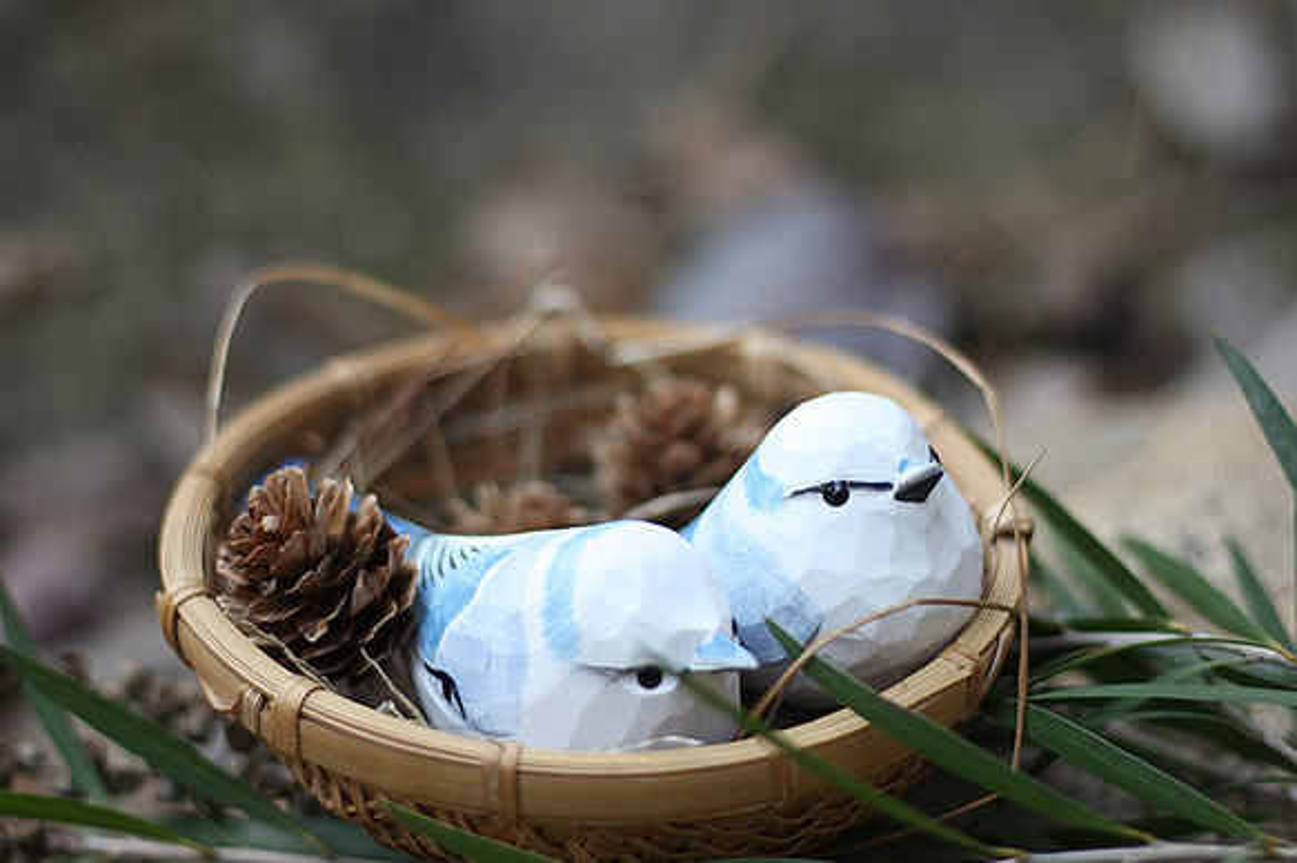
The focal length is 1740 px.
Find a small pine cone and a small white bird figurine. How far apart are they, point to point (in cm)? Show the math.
Small pine cone: pixel (317, 577), depth ≈ 31.1 cm
Small white bird figurine: pixel (572, 635), depth ≈ 29.1 cm
Difference across the image ≈ 4.7 cm
Depth difference = 31.1 − 29.1 = 2.0 cm
Straight-line distance = √(difference across the image² + depth difference²) = √(4.7² + 2.0²) = 5.1 cm
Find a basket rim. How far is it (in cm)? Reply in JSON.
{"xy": [472, 757], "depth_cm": 27.9}
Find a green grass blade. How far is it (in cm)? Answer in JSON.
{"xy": [948, 746], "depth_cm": 28.3}
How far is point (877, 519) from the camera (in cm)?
30.4
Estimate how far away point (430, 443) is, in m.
0.41
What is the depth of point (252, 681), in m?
0.30
